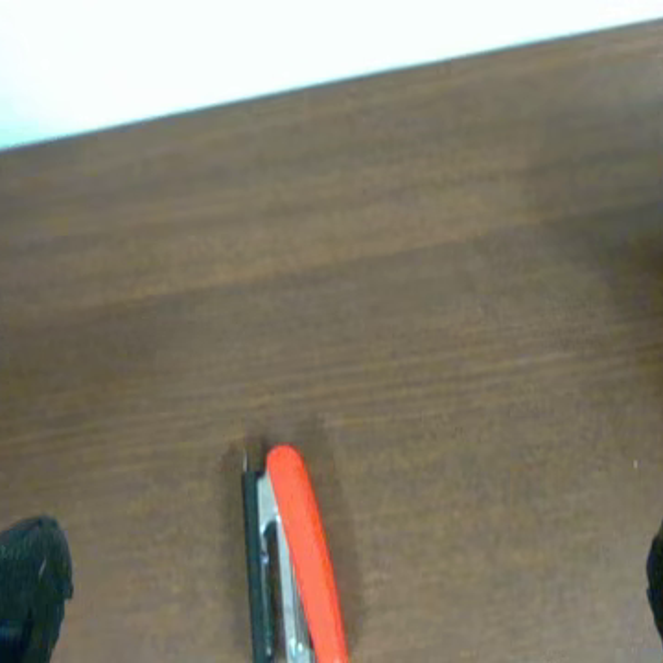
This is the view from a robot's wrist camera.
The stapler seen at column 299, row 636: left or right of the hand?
left
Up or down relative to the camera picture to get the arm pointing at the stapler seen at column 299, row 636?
down
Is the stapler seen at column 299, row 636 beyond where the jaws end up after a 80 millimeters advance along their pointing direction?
yes
